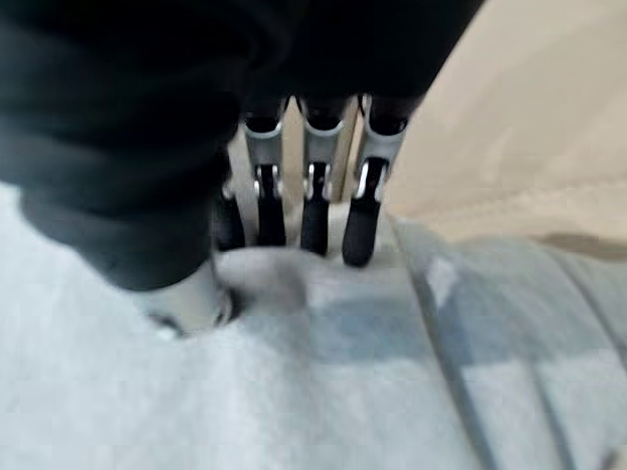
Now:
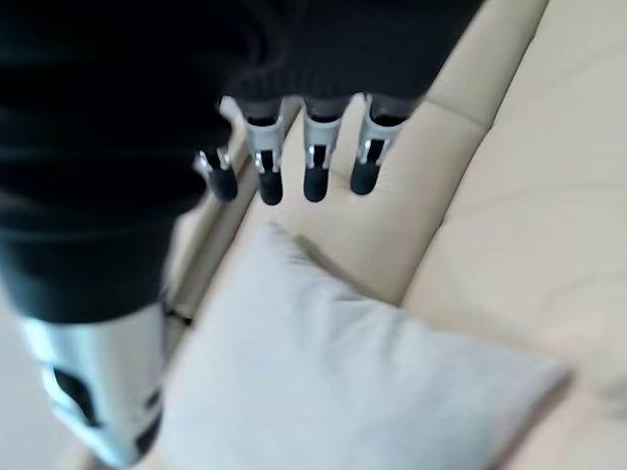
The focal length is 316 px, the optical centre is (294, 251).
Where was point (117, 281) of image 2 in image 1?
on the gripper
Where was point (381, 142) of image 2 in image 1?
on the gripper
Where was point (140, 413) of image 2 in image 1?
on the gripper
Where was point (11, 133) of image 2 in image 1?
on the gripper
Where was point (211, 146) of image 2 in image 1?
on the gripper
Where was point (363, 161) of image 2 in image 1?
on the gripper
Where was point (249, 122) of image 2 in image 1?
on the gripper
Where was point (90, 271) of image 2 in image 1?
on the gripper
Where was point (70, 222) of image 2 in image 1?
on the gripper
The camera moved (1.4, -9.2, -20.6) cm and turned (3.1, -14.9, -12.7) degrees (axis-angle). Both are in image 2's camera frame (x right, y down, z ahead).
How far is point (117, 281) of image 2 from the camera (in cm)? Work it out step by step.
In image 1: it moves with the camera, so can't triangulate
Depth ≈ 5.7 cm
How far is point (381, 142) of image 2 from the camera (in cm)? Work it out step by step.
In image 1: it moves with the camera, so can't triangulate
Depth ≈ 13.7 cm
